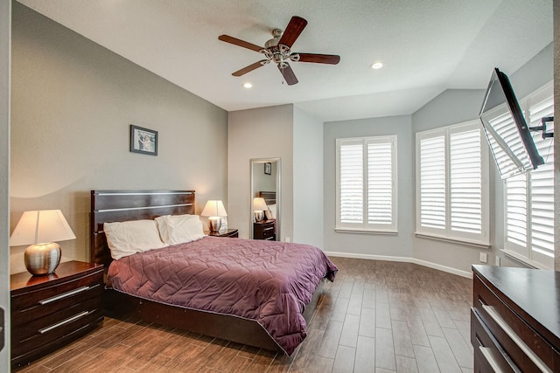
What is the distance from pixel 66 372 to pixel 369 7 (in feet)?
12.4

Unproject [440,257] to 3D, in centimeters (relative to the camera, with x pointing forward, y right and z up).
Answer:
(448, 276, -122)

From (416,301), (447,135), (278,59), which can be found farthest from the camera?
(447,135)

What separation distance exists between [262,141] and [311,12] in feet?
8.92

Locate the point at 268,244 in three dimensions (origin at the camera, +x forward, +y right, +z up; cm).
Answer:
(339, -15, -75)

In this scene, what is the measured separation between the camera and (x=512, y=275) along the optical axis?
1.18 meters

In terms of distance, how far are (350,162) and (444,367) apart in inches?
156

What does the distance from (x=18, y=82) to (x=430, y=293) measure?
196 inches

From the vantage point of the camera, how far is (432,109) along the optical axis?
457cm

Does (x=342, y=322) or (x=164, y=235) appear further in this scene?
(x=164, y=235)

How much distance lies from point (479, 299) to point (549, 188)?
1.98m

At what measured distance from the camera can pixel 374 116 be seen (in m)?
5.29

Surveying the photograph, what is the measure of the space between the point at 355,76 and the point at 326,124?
7.10ft

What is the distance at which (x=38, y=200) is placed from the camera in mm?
2402

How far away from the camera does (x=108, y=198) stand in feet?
9.61

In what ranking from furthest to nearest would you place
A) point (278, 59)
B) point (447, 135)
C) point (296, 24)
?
point (447, 135) → point (278, 59) → point (296, 24)

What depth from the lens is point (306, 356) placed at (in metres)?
2.14

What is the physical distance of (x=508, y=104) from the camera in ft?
4.57

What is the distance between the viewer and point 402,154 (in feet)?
16.8

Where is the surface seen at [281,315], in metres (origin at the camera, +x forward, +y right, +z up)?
(2.03, 0.01, -1.01)

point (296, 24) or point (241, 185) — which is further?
point (241, 185)

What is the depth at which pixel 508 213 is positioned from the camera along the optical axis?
327 centimetres

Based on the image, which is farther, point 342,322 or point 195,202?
point 195,202
